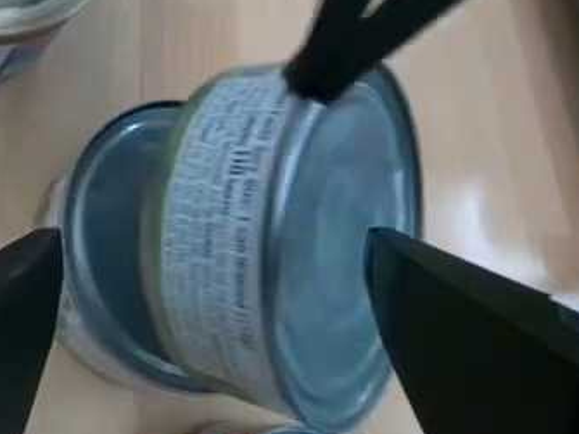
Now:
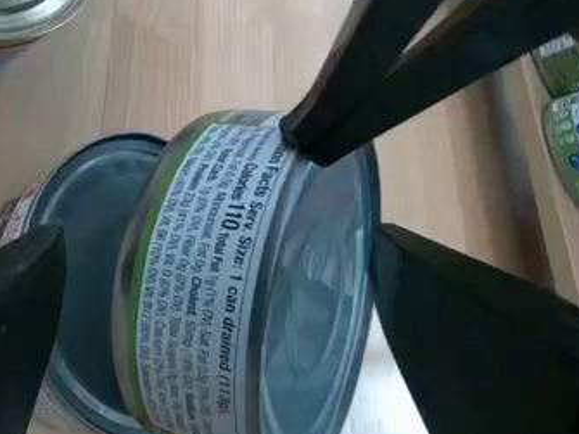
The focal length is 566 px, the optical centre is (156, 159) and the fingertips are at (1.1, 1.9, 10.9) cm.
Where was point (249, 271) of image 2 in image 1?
[257, 211]
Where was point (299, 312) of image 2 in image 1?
[327, 249]
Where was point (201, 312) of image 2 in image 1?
[216, 255]
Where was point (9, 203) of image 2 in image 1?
[55, 181]
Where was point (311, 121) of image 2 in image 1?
[304, 60]
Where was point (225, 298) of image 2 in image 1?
[236, 239]
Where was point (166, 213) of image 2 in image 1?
[179, 167]
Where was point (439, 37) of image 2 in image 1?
out of view
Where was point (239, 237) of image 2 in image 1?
[245, 181]
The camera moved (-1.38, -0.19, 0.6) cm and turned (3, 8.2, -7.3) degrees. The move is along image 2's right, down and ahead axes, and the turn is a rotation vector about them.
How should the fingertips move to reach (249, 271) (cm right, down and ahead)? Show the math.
In image 1: (257, 211)
Lens distortion: small
With the camera's turn undone = (257, 211) rotated by (-3, -8.2, 7.3) degrees = (166, 247)
Disparity in x = 166 - 249 = -83 px
Pixels from centre = 166 - 156 = 10 px
Depth = (focal length * move right - pixels from centre * move ahead) / disparity = (566 * (-1.38) - 10 * 0.6) / (-83) = (-781.08 - 6) / (-83) = -787.08 / (-83) = 9.5 cm
Right of the camera = (x - centre x) * depth / focal length = (249 - 156) * 9.5 / 566 = 1.6 cm
Down from the camera = (y - centre y) * depth / focal length = (271 - 159) * 9.5 / 566 = 1.9 cm
From the fingertips = (right, down, depth) - fingertips = (1.6, 1.9, 9.5) - (1.1, 1.9, 10.9) = (0.5, 0.0, -1.4) cm
Is that point where the fingertips would close? yes
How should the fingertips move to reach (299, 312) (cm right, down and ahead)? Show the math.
In image 1: (327, 249)
Lens distortion: small
With the camera's turn undone = (327, 249) rotated by (-3, -8.2, 7.3) degrees = (229, 292)
Disparity in x = 229 - 299 = -70 px
Pixels from centre = 229 - 156 = 73 px
Depth = (focal length * move right - pixels from centre * move ahead) / disparity = (566 * (-1.38) - 73 * 0.6) / (-70) = (-781.08 - 43.8) / (-70) = -824.88 / (-70) = 11.8 cm
Right of the camera = (x - centre x) * depth / focal length = (299 - 156) * 11.8 / 566 = 3.0 cm
Down from the camera = (y - centre y) * depth / focal length = (312 - 159) * 11.8 / 566 = 3.2 cm
From the fingertips = (right, down, depth) - fingertips = (3.0, 3.2, 11.8) - (1.1, 1.9, 10.9) = (1.9, 1.3, 0.9) cm
Is that point where the fingertips would close? maybe
